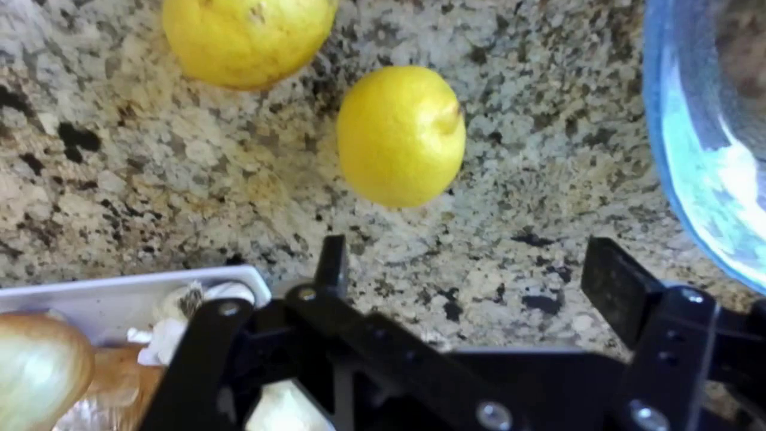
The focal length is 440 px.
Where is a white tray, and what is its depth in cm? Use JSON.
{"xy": [105, 306], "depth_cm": 32.6}
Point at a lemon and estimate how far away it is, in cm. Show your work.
Position in the image: (400, 117)
Opposite edges: (400, 66), (400, 206)
Size in pixels = 206 − 66 = 140 px
Physical size ≈ 6.2 cm
Depth = focal length × physical size ÷ size in pixels = 440 × 6.2 ÷ 140 = 19.5 cm
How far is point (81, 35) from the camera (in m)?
0.214
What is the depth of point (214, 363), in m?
0.089
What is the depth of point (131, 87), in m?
0.230
